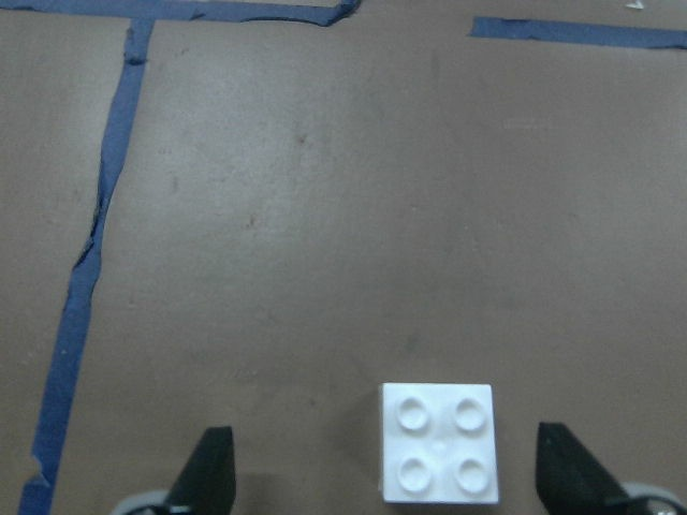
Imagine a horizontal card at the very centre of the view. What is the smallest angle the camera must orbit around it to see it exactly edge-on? 74 degrees
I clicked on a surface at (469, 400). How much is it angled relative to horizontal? 7 degrees
